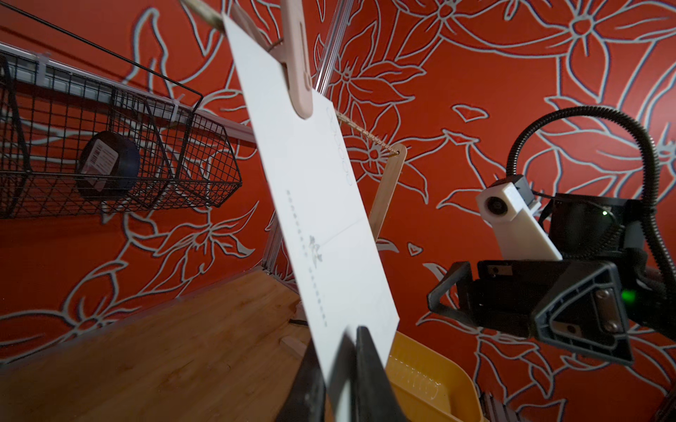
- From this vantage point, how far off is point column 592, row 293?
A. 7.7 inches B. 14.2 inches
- A. 7.7 inches
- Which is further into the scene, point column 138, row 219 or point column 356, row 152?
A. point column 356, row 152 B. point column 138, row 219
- A. point column 356, row 152
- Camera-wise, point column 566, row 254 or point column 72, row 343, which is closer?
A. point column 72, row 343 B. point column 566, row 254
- B. point column 566, row 254
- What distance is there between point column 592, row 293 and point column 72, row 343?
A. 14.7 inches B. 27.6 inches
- B. 27.6 inches
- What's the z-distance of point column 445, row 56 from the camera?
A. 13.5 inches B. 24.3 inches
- B. 24.3 inches
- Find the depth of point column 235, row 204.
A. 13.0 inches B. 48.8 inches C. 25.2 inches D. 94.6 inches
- C. 25.2 inches
